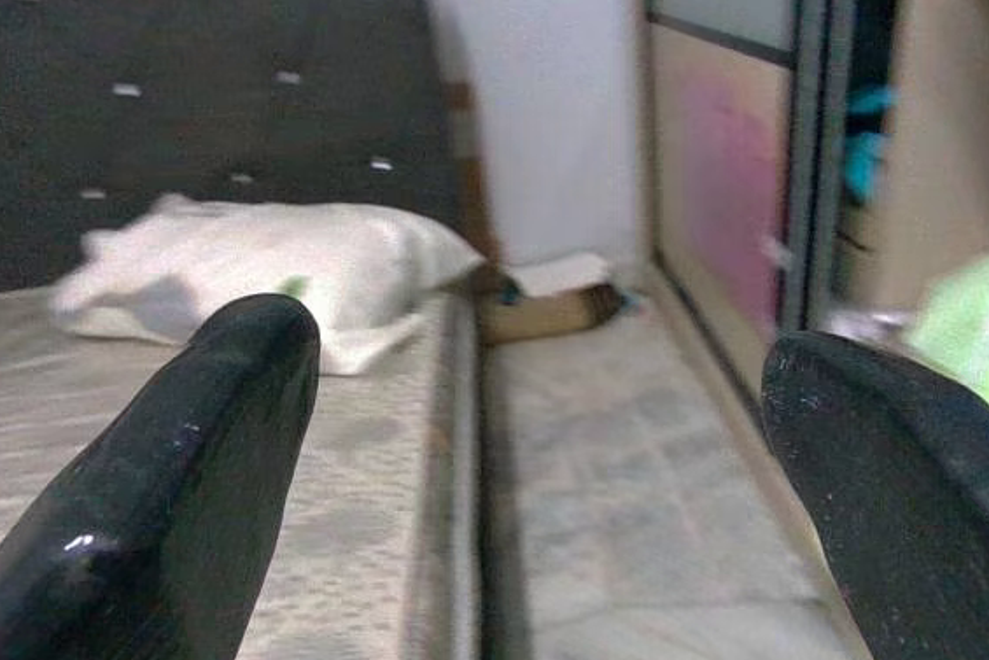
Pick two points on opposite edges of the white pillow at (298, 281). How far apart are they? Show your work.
Actual size ≈ 55.5 cm
Opposite edges: (84, 247), (425, 301)
Apparent size = √((425 − 84)² + (301 − 247)²) = 345 px
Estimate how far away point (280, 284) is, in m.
0.96
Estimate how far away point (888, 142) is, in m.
0.94
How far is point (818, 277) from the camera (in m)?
0.98
